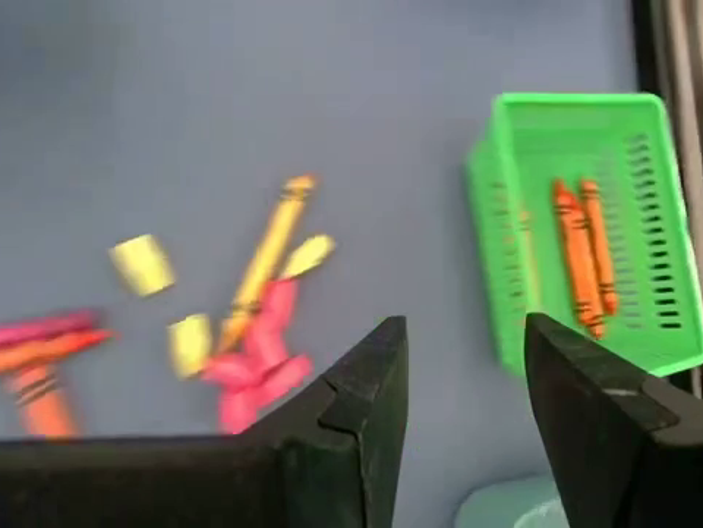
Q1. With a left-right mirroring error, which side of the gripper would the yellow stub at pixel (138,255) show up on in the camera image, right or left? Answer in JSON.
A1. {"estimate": "right"}

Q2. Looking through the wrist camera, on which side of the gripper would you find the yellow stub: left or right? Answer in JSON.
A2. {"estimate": "left"}

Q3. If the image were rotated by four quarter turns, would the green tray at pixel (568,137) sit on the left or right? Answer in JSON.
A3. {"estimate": "right"}

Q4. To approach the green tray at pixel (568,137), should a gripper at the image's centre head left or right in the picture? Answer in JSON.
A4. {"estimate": "right"}

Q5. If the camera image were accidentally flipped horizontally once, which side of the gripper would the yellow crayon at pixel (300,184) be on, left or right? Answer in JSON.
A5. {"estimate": "right"}

